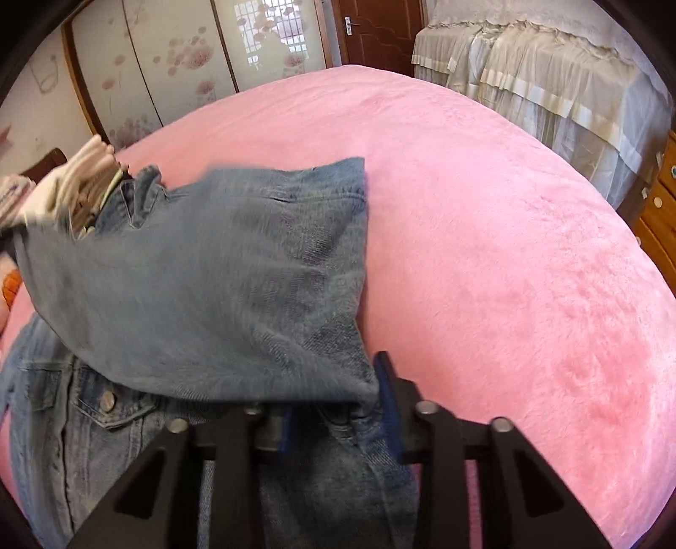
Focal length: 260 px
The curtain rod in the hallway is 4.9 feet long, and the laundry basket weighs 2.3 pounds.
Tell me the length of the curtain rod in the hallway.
The curtain rod in the hallway is 4.9 feet long.

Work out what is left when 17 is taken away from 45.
28 is left

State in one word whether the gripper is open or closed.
Open

Going by depth from the camera, is the surface at column 334, row 426 the nearer one relative to the denim jacket seen at column 203, row 295? (yes/no)
yes

Depth to the pink blanket seen at column 485, row 236, please. In millimetres, please. Number only.
149

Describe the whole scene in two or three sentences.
A blue denim garment lies on a fluffy pink surface in front of a black gripper, with part of the fabric raised and blurred. A pile of folded, light-colored fabric sits to the left. Behind are sliding panels with a floral pattern, a brown door and something draped in pale, ruffled fabric.

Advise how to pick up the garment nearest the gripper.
Pinch a fabric edge and lift slowly.

